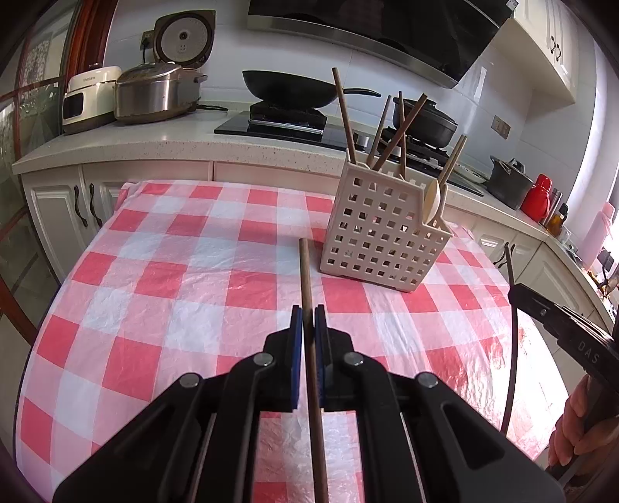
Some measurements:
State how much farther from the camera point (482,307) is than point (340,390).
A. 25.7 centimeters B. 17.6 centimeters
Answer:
A. 25.7 centimeters
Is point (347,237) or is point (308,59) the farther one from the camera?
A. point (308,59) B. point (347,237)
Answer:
A. point (308,59)
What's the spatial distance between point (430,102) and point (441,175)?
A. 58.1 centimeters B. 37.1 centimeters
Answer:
A. 58.1 centimeters
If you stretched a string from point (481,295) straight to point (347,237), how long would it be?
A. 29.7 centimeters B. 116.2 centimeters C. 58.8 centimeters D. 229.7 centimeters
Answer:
A. 29.7 centimeters
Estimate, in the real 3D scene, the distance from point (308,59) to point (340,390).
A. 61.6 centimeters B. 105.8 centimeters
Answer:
B. 105.8 centimeters
